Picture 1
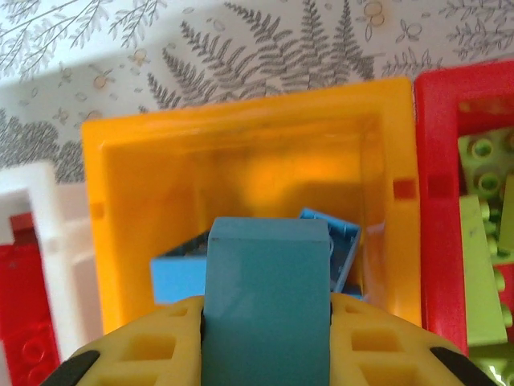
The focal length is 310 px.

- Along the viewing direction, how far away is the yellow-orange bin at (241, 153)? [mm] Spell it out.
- One hundred eighty-three millimetres.
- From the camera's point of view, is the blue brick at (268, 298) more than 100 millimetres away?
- No.
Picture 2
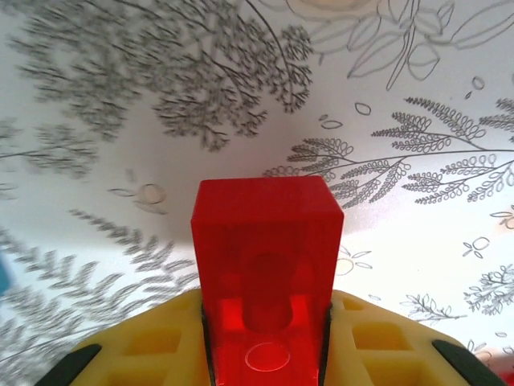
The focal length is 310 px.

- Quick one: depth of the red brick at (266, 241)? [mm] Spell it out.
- Sixty-six millimetres.
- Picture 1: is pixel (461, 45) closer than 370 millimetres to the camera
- Yes.
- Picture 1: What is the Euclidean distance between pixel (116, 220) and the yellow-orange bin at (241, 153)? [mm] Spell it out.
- Eighty-four millimetres.
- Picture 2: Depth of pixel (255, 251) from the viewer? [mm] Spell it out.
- Sixty-six millimetres.
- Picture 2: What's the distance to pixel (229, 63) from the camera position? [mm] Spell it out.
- Eighty-eight millimetres.
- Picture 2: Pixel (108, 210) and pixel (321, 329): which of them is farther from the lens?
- Pixel (108, 210).
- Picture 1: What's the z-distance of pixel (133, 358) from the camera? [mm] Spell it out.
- Sixty-one millimetres.
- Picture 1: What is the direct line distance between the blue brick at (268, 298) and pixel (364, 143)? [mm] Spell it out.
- One hundred seven millimetres.
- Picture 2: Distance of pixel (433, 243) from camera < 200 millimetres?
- Yes.
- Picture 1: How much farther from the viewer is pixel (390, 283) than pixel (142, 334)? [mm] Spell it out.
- Thirty-two millimetres.
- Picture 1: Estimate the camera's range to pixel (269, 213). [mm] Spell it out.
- One hundred eighty-three millimetres.
